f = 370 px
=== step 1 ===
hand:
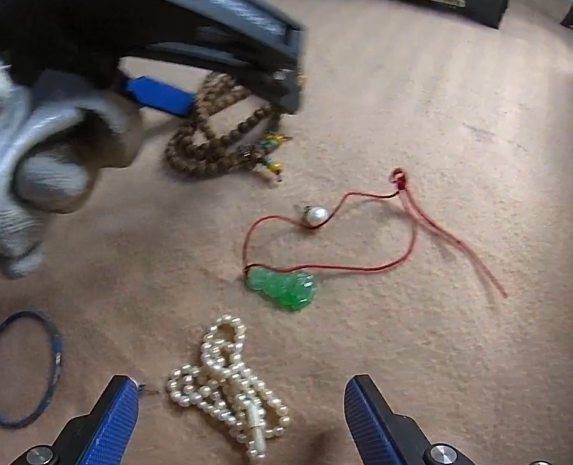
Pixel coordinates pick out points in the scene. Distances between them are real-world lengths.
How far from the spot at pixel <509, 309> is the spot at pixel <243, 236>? 4.9 inches.
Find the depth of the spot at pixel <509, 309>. 5.3 inches.
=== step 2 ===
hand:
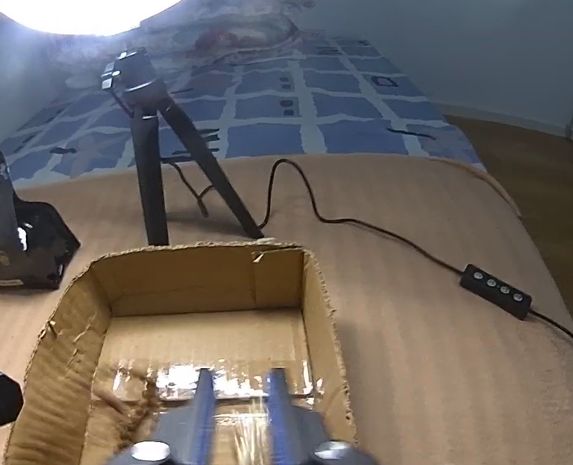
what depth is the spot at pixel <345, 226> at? 14.3 inches.
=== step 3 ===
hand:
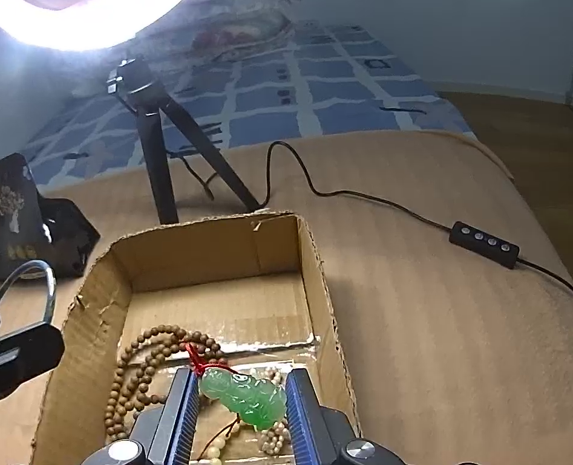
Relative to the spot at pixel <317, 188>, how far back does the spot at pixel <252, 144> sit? 4.8 inches.
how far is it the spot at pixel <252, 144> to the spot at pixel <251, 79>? 13.6 inches.
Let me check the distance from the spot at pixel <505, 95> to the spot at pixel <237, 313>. 70.5 inches.
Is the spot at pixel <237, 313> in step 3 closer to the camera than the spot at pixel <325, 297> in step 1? No.
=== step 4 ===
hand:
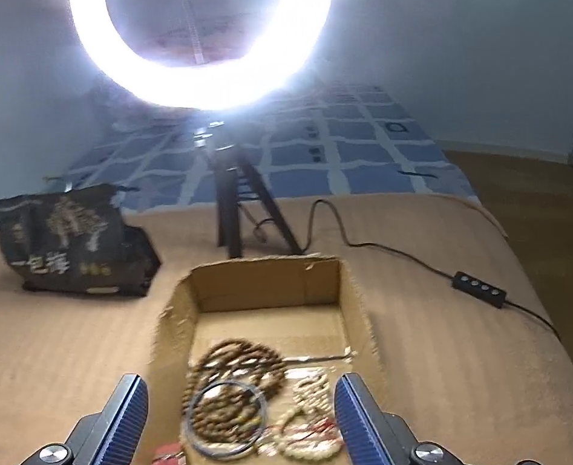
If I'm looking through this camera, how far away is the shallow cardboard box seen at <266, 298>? 15.4 inches.
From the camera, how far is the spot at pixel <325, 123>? 39.2 inches.
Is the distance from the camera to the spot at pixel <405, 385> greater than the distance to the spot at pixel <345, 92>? No.
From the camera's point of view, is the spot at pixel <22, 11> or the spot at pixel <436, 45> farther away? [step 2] The spot at pixel <436, 45>.
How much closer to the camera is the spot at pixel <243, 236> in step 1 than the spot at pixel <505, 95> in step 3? 51.5 inches.
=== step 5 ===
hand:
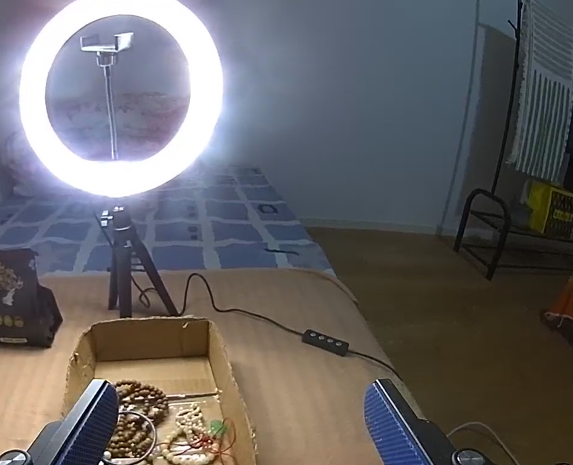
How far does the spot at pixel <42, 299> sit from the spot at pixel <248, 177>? 44.1 inches.
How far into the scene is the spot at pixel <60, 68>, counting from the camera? 14.4 inches.
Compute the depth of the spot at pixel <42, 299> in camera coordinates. 16.6 inches.
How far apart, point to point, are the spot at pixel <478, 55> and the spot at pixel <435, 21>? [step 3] 10.0 inches.
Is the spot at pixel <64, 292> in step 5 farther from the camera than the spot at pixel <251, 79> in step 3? No.
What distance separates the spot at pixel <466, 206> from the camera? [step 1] 6.5 inches.
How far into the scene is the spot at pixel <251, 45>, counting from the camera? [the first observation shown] 4.8 inches.
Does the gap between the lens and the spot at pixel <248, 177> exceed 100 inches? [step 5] No.
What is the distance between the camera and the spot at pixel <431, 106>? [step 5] 72.2 inches.
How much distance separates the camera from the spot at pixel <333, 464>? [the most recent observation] 13.2 inches.
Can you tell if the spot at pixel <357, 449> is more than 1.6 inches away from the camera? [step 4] Yes.
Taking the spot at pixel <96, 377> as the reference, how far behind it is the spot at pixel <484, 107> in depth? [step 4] 47.2 inches.
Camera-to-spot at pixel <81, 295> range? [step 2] 9.1 inches.
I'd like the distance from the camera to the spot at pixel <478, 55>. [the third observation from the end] 54.3 inches.
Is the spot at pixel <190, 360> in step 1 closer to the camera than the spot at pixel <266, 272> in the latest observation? Yes.
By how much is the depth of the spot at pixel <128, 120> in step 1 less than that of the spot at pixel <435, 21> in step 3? 46.2 inches.
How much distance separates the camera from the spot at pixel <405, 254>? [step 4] 18.2 inches.
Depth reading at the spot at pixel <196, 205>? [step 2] 15.6 inches.
